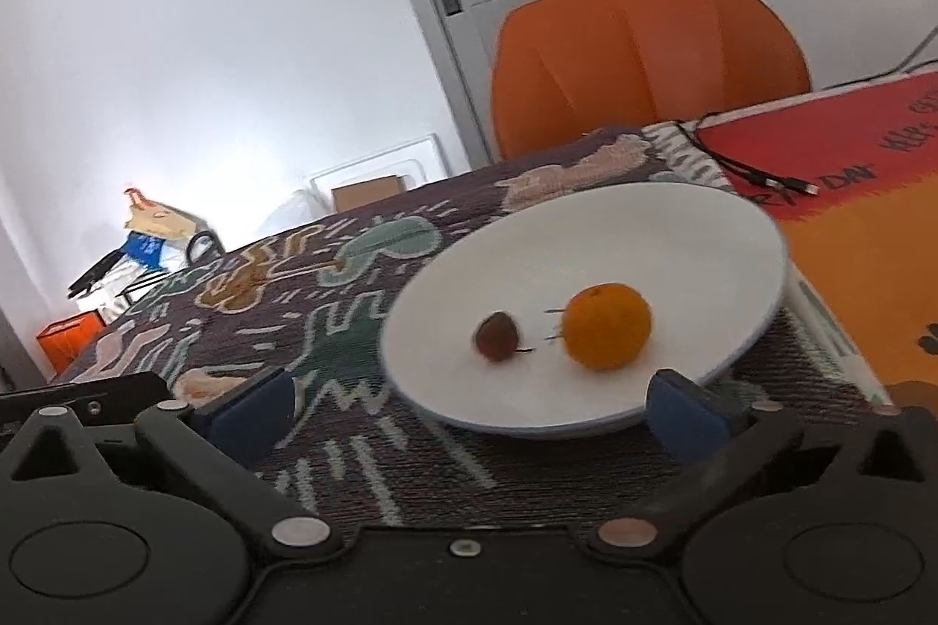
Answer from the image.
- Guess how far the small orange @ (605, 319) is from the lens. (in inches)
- Approximately 9.0 inches.
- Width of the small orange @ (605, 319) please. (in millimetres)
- Approximately 40 millimetres.
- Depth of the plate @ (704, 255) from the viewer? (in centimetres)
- Approximately 27.6 centimetres.
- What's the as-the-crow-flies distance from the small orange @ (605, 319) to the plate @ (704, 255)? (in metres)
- Approximately 0.086 metres.
